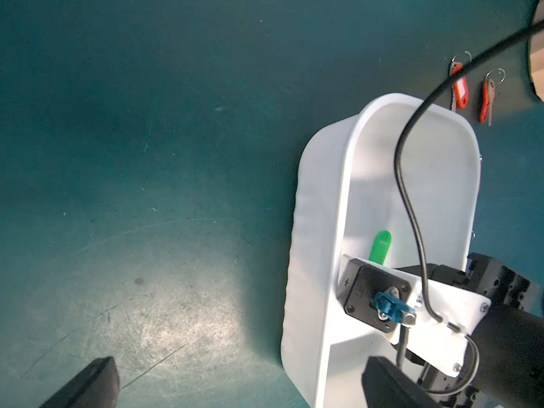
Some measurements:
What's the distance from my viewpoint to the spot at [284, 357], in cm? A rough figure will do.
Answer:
Approximately 23 cm.
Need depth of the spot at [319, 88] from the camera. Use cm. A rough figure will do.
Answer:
I'd estimate 23 cm.
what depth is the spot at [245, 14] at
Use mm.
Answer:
Approximately 188 mm.
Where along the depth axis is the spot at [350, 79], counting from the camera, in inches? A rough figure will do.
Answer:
The spot at [350, 79] sits about 10 in away.
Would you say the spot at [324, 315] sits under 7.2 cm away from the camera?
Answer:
No
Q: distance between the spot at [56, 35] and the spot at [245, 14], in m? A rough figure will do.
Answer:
Roughly 0.12 m.
